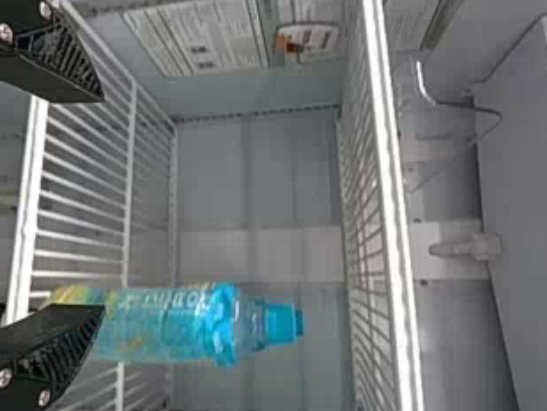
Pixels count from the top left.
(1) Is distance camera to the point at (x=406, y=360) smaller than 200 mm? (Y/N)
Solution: N
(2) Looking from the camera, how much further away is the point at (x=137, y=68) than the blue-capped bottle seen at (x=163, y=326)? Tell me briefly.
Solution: by 199 mm
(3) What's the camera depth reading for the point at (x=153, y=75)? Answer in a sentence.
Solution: It's 503 mm away.
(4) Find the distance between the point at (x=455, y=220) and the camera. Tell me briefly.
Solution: Depth: 585 mm.
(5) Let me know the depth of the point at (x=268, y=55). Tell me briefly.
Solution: Maybe 472 mm.
